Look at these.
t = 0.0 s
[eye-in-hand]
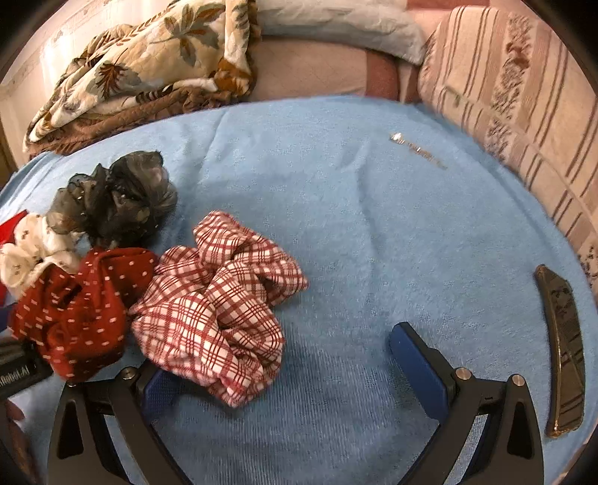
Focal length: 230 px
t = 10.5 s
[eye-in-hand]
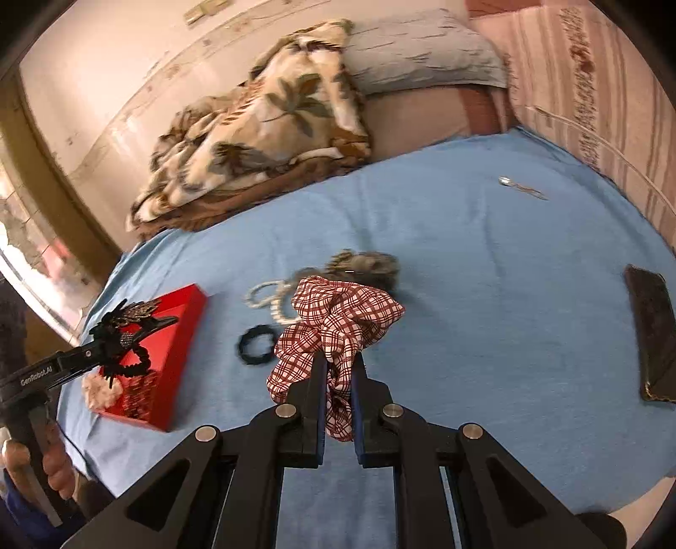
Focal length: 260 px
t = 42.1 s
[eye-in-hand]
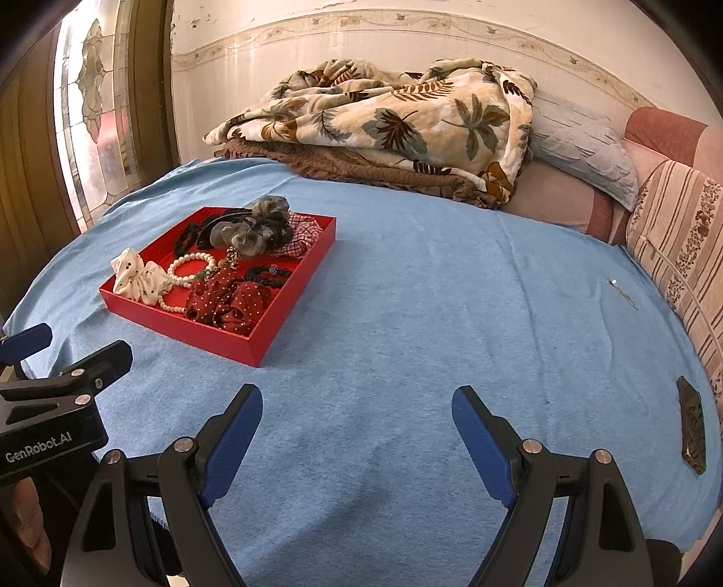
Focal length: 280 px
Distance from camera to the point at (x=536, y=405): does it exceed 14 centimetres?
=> yes
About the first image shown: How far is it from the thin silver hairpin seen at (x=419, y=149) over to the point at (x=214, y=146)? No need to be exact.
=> It comes to 26 centimetres.
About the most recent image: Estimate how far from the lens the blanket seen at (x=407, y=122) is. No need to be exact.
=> Around 49 centimetres.
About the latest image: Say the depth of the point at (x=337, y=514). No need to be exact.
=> Around 14 centimetres.
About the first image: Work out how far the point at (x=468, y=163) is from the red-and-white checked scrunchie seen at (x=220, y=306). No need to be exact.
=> 35 centimetres or so.
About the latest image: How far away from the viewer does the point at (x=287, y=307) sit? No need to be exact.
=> The depth is 26 centimetres.
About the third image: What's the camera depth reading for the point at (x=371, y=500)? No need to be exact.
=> Depth: 15 centimetres.
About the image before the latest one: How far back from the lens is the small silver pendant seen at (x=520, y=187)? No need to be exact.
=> It's roughly 30 centimetres from the lens.
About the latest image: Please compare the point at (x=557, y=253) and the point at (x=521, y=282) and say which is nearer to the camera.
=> The point at (x=521, y=282) is nearer the lens.
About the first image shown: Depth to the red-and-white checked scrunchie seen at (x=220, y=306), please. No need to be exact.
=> 8 centimetres, roughly.
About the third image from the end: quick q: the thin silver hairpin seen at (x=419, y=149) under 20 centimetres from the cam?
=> no
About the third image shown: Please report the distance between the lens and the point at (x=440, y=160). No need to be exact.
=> It's roughly 53 centimetres from the lens.
